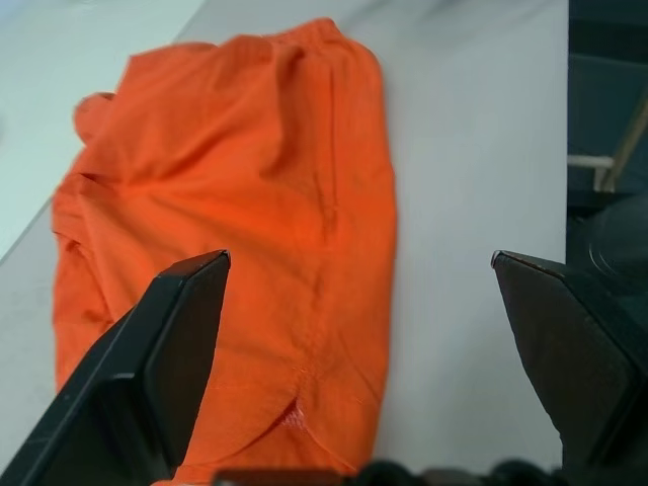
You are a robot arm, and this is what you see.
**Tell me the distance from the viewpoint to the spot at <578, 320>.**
The camera is 6.9 centimeters from the spot at <578, 320>.

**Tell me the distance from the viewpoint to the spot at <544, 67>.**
The camera is 26.5 centimeters from the spot at <544, 67>.

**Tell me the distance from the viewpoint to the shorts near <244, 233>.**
The camera is 23.6 centimeters from the shorts near <244, 233>.

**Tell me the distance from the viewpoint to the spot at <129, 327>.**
The camera is 6.7 centimeters from the spot at <129, 327>.

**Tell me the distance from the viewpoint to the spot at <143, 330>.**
The camera is 6.6 centimeters from the spot at <143, 330>.

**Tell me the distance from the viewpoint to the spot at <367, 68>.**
The camera is 28.4 centimeters from the spot at <367, 68>.

